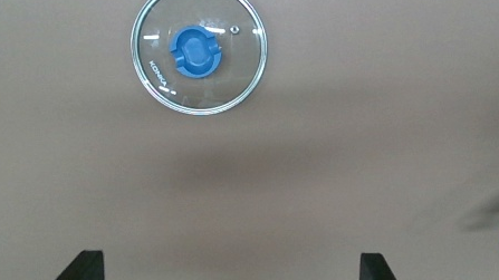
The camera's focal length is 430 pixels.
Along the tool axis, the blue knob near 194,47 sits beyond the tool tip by 13.7 inches.
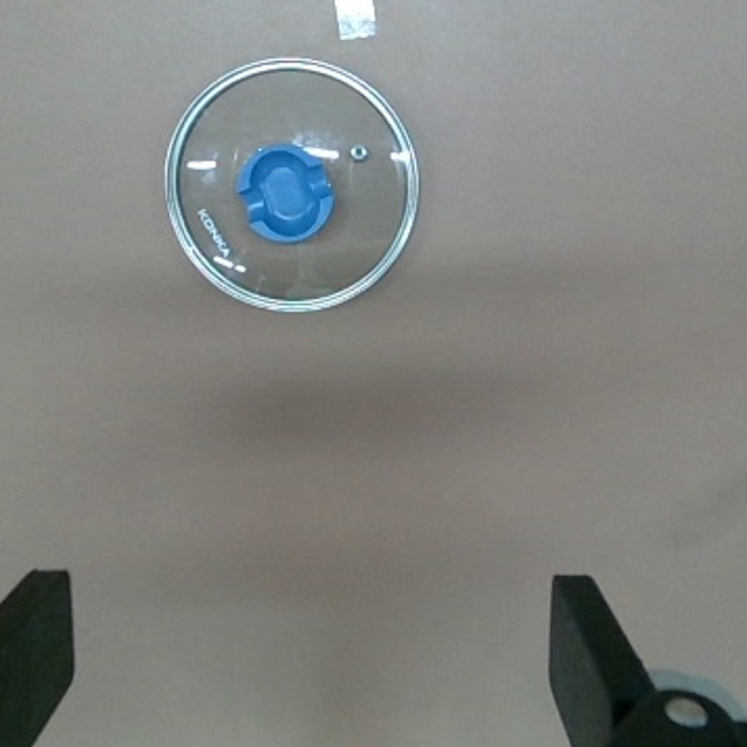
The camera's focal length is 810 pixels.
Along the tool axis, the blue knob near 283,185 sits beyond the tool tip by 13.6 inches.
